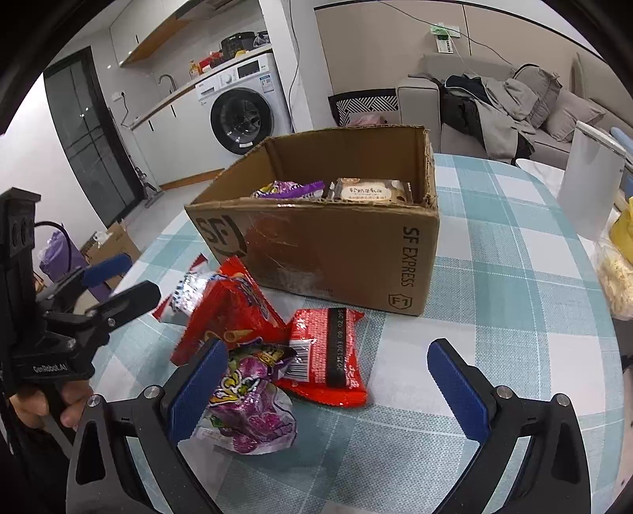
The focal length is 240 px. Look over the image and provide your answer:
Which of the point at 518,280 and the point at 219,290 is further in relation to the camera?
the point at 518,280

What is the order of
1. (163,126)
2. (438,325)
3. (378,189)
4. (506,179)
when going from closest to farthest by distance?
(438,325)
(378,189)
(506,179)
(163,126)

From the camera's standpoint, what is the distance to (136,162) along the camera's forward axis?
1.601 meters

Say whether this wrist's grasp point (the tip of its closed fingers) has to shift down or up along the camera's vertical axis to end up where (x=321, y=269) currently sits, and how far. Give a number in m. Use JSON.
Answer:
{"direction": "up", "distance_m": 0.040}

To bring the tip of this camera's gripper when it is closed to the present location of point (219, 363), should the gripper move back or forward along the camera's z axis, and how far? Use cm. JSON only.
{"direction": "back", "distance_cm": 3.5}

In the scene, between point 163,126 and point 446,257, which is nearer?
point 446,257

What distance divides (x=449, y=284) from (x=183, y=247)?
0.348 meters

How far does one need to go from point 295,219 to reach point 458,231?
0.576 ft

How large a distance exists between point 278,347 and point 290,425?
0.048 metres

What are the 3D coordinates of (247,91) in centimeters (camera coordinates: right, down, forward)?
(-44.2, -99.6, 99.8)

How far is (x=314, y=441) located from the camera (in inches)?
4.89

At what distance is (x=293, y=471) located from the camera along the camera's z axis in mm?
112

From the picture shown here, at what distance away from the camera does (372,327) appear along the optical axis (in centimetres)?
17.2

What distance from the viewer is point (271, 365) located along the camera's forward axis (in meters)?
0.128

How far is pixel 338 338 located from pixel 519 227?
0.236m

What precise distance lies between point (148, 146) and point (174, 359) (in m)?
2.413

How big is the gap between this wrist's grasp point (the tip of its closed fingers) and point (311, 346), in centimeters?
1.9

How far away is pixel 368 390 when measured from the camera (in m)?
0.142

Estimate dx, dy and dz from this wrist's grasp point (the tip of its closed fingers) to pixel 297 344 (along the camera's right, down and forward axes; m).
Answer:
(-0.020, 0.007, 0.016)

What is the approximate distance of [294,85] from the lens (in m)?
1.006

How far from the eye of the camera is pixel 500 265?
0.596 ft

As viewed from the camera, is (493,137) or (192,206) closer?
(192,206)

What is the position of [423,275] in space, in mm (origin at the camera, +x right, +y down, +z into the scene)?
(55, 1, 133)

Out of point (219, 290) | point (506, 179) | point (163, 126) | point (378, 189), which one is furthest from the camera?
point (163, 126)

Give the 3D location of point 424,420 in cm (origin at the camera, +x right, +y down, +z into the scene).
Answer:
(5.9, 8.9, 12.0)

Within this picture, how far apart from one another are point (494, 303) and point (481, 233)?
0.288 feet

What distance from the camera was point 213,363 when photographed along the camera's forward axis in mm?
88
